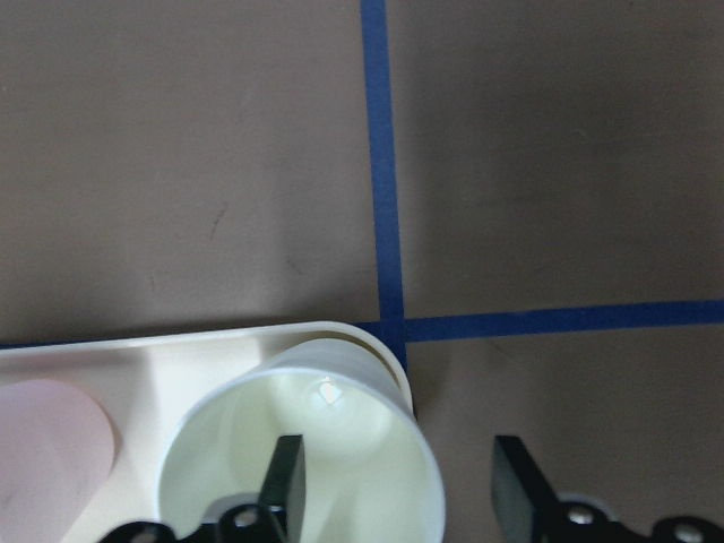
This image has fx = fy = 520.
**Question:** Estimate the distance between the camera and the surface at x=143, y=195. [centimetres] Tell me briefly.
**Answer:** Depth: 21.3cm.

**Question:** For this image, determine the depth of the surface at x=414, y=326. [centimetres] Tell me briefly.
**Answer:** The depth is 21.6cm.

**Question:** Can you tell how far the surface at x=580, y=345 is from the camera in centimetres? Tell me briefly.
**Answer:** 21.5cm, roughly.

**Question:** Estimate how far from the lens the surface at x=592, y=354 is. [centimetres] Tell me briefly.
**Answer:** Its depth is about 21.5cm.

